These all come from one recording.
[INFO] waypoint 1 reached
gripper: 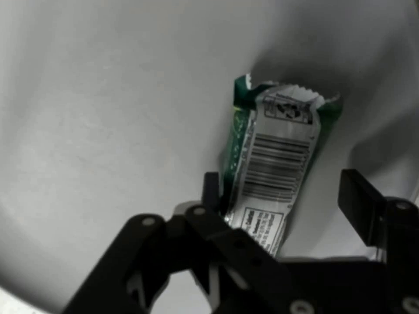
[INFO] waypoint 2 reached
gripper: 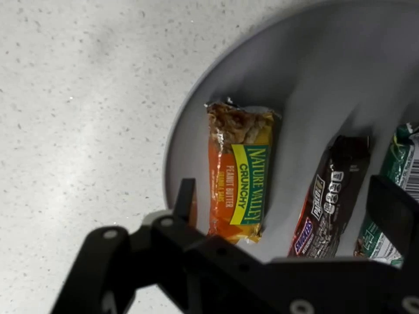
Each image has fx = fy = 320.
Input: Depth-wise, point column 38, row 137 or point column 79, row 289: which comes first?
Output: Point column 79, row 289.
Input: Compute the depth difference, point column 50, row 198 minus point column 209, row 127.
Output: 1.7 inches.
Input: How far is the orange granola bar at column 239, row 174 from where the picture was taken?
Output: 8.7 inches.
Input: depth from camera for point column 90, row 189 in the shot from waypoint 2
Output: 10.5 inches.
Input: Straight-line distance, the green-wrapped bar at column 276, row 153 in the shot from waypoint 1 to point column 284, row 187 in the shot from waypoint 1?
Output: 0.7 inches.
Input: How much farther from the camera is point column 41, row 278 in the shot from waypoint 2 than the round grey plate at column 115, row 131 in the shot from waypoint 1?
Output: 5.8 inches.
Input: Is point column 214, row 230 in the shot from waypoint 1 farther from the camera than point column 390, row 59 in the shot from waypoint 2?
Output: No.
